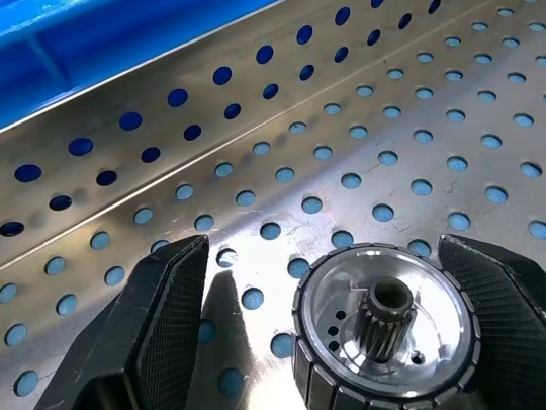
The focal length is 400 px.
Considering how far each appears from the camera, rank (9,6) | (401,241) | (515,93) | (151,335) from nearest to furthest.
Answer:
(151,335) → (9,6) → (401,241) → (515,93)

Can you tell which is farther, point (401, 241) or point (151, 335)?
point (401, 241)

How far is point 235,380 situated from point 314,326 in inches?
1.17

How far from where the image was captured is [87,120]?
10.7cm

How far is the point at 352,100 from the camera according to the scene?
0.479 feet

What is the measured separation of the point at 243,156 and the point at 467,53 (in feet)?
0.325

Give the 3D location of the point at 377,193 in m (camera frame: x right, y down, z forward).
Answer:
(0.032, -0.003, 0.123)

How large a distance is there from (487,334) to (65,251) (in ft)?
0.384

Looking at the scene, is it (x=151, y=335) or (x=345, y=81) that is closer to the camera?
(x=151, y=335)

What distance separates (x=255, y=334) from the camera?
102 millimetres

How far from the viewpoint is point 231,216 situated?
0.405 feet

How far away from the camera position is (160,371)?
2.62 inches

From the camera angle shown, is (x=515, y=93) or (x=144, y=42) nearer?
(x=144, y=42)

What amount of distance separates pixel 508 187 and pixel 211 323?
0.313ft

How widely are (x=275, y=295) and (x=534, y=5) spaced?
168 millimetres

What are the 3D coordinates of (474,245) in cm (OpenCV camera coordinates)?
(4.6, 0.9, 9.1)

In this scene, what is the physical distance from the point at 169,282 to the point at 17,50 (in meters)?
0.065

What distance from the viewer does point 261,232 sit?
0.394 feet

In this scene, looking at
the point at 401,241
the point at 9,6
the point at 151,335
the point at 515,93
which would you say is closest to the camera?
the point at 151,335

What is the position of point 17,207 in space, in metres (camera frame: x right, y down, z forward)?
(-0.073, 0.001, 0.113)

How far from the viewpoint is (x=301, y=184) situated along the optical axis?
128mm

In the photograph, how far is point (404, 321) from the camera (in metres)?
0.075

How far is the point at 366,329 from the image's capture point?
0.259 feet
